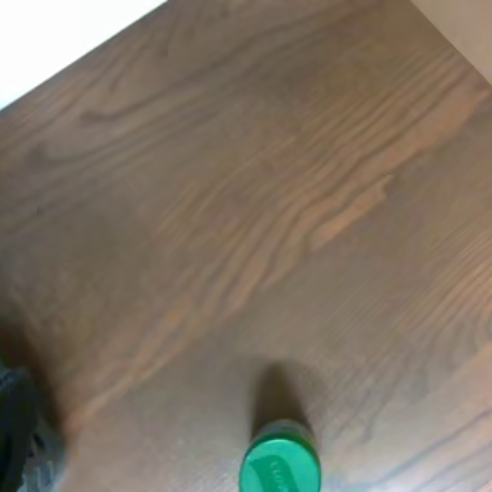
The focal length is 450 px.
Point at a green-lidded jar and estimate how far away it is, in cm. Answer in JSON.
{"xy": [282, 463], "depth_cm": 35.1}
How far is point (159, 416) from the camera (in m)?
0.441
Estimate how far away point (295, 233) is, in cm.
47.4
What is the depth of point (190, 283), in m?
0.466
